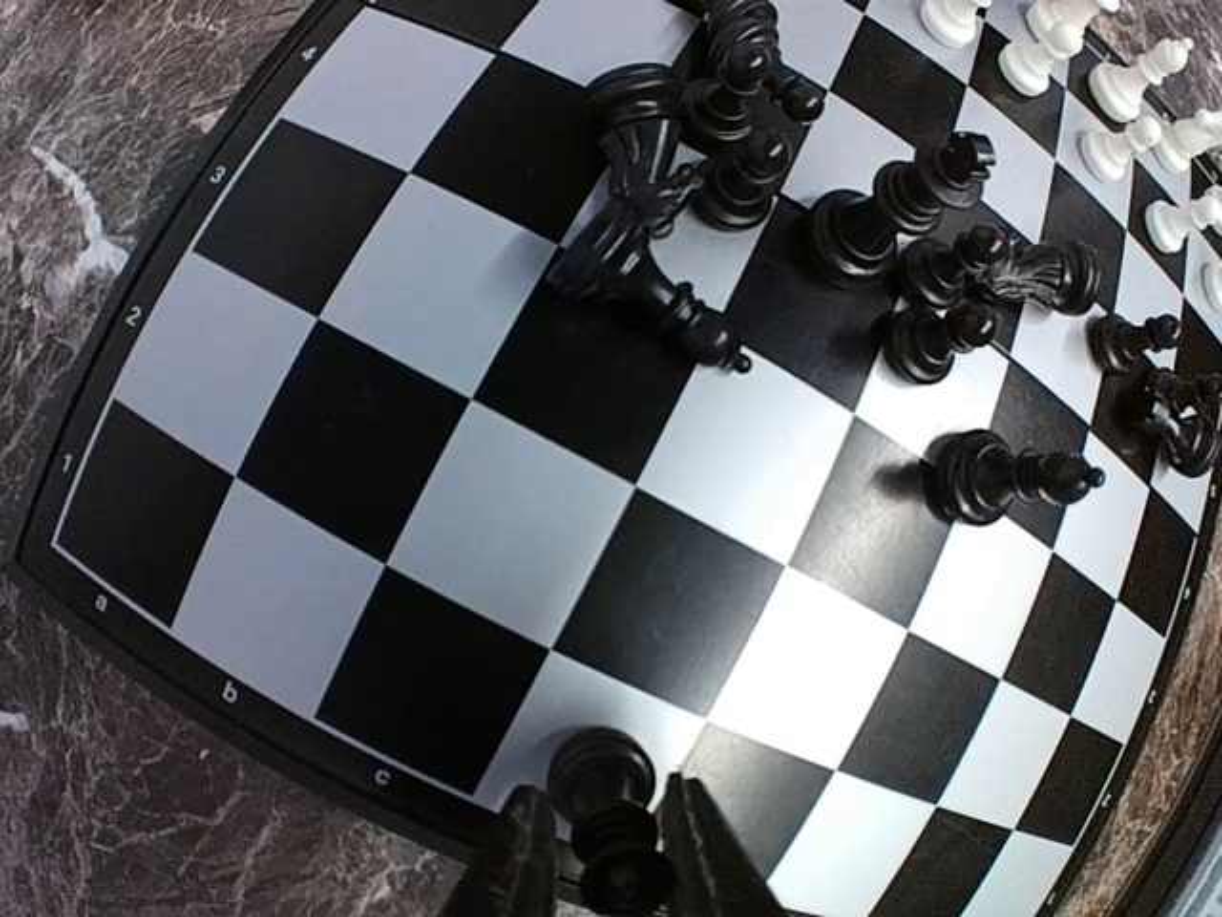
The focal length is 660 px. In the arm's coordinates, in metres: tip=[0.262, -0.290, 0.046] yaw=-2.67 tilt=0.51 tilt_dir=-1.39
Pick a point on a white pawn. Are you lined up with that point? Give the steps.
White pawn: pixel (1104, 151)
Where the gripper would land: (610, 808)
Error right in the image ≈ 0.140 m
Error up in the image ≈ 0.138 m
Image right, in the arm's axes = (cos(yaw), sin(yaw)) = (cos(-2.67), sin(-2.67)) = (-0.891, -0.454)
Image up, in the arm's axes = (-sin(yaw), cos(yaw)) = (0.454, -0.891)
Move = error right × image right + error up × image up = 0.140 × (-0.891, -0.454) + 0.138 × (0.454, -0.891) = (-0.062, -0.187) m
Target = tip + move = (0.262, -0.290) + (-0.062, -0.187) = (0.200, -0.477) m
Length of the move = √((-0.062)² + (-0.187)²) = 0.197 m
Lined up (within 0.02 m)? 0.197 ≥ 0.02, so no
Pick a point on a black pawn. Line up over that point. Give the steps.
Black pawn: pixel (732, 201)
Where the gripper would land: (610, 808)
Error right in the image ≈ 0.025 m
Error up in the image ≈ 0.101 m
Image right, in the arm's axes = (cos(yaw), sin(yaw)) = (cos(-2.67), sin(-2.67)) = (-0.891, -0.454)
Image up, in the arm's axes = (-sin(yaw), cos(yaw)) = (0.454, -0.891)
Move = error right × image right + error up × image up = 0.025 × (-0.891, -0.454) + 0.101 × (0.454, -0.891) = (0.024, -0.101) m
Target = tip + move = (0.262, -0.290) + (0.024, -0.101) = (0.286, -0.391) m
Length of the move = √(0.024² + (-0.101)²) = 0.104 m
Already lined up (within 0.02 m)? 0.104 ≥ 0.02, so no
